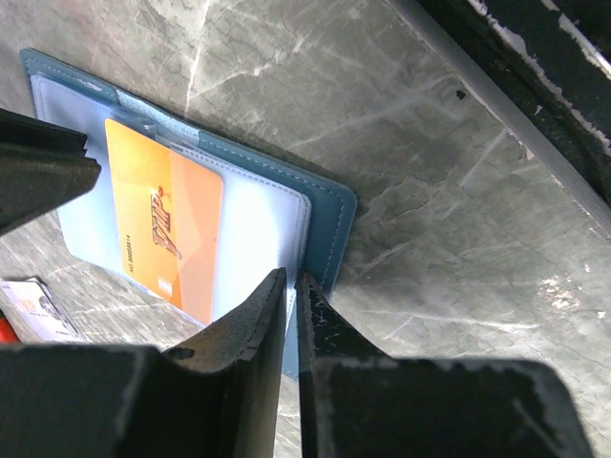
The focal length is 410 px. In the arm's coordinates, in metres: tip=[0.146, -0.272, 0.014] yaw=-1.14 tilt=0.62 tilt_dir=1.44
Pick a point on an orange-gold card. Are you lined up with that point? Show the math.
Orange-gold card: at (168, 191)
Going straight down, the gripper lands at: (302, 270)
Gap right in the picture ~ -0.054 m
Gap up in the picture ~ 0.022 m
Picture right, in the arm's axes = (cos(yaw), sin(yaw)) = (cos(-1.14), sin(-1.14)) = (0.418, -0.909)
Picture up, in the arm's axes = (-sin(yaw), cos(yaw)) = (0.909, 0.418)
Move = gap right * picture right + gap up * picture up = -0.054 * (0.418, -0.909) + 0.022 * (0.909, 0.418) = (-0.003, 0.058) m
Goal = tip + move = (0.146, -0.272) + (-0.003, 0.058) = (0.143, -0.214) m
Length of the move = sqrt((-0.003)**2 + 0.058**2) = 0.058 m
Lined up (within 0.02 m)? 0.058 >= 0.02, so no
